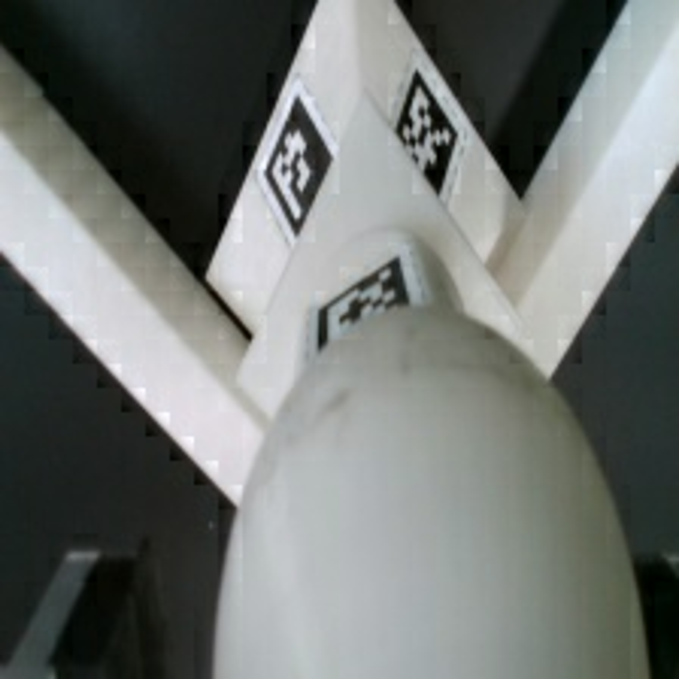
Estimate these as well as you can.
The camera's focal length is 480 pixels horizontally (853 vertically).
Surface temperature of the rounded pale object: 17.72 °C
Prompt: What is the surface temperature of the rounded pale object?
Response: 17.72 °C

Prompt: From this vantage point, how far off is the point near <425, 501>? [inches]
Response: 2.0 inches

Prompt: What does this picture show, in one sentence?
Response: It shows a smooth, rounded whitish object in front of a white angular structure with black-and-white coded markers, against a dark background.

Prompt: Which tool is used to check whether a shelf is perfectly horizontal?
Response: A spirit level

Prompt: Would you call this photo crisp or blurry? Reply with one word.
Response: Blurry

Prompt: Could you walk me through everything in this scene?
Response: A large, smooth, rounded pale object fills the lower middle of the view. Behind it are white angular pieces carrying black-and-white square-patterned markers, with pale bars running diagonally on the left and right. The background is dark, almost black.

